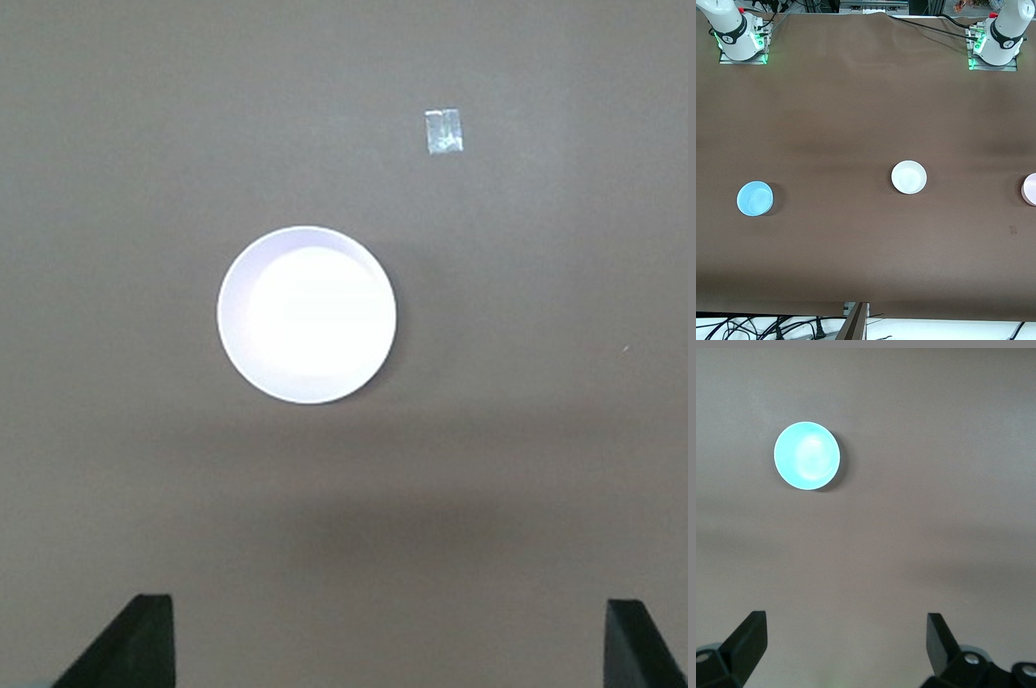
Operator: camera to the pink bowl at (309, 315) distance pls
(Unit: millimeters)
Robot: 540
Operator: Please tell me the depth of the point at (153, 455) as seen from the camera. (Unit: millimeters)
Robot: 565
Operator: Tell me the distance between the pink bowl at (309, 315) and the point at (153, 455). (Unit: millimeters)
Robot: 157
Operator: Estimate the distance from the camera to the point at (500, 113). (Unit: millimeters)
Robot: 510
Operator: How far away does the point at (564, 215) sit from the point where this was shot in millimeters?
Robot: 514
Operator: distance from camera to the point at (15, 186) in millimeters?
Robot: 552
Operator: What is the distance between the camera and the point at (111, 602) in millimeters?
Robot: 582
